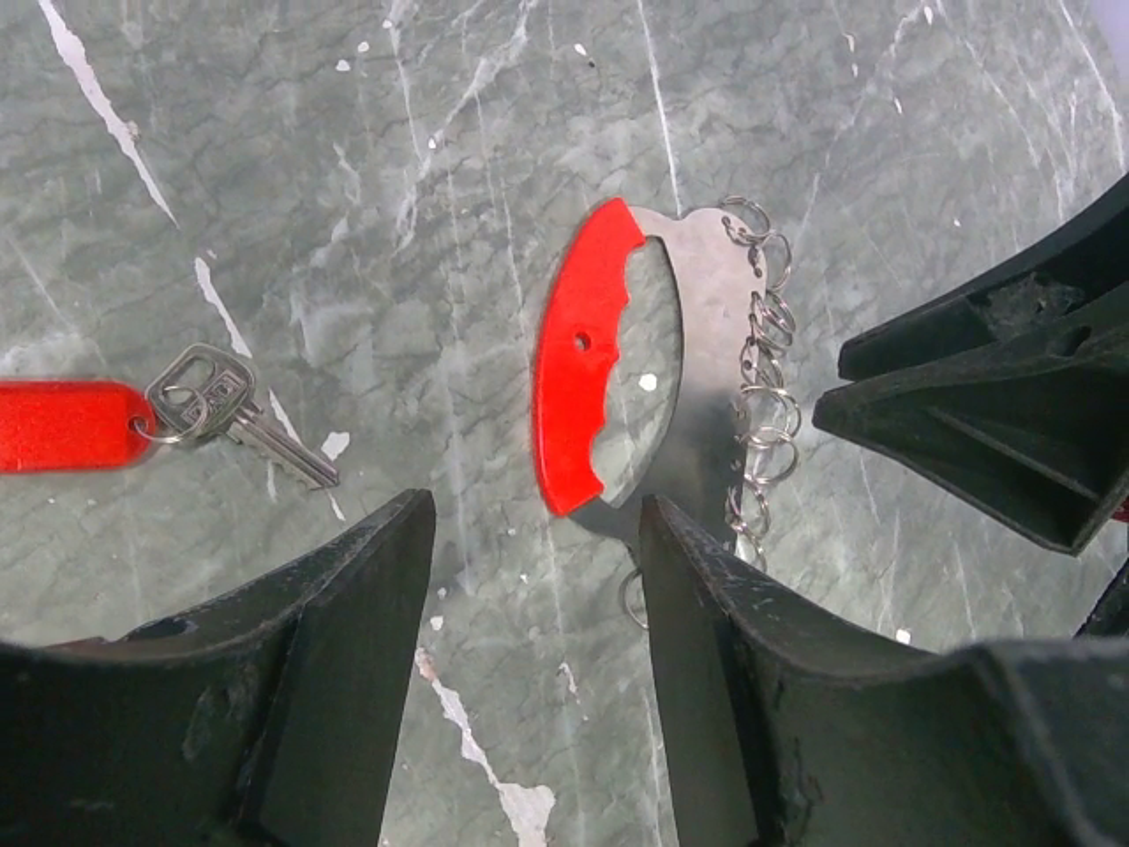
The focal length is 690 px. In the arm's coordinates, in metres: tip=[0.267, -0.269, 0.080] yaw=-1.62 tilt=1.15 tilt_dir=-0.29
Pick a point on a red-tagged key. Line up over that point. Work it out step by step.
Red-tagged key: pixel (57, 424)
Going straight down, the gripper lands at: (462, 535)
Gap right in the picture ≈ -0.106 m
Gap up in the picture ≈ 0.022 m
Picture right, in the arm's axes = (cos(yaw), sin(yaw)) = (cos(-1.62), sin(-1.62)) = (-0.049, -0.999)
Picture up, in the arm's axes = (-sin(yaw), cos(yaw)) = (0.999, -0.049)
Move = gap right · picture right + gap up · picture up = -0.106 · (-0.049, -0.999) + 0.022 · (0.999, -0.049) = (0.027, 0.105) m
New position = tip + move = (0.267, -0.269) + (0.027, 0.105) = (0.294, -0.164) m
Distance to move = √(0.027² + 0.105²) = 0.108 m
Already lined up (within 0.02 m)? 0.108 ≥ 0.02, so no
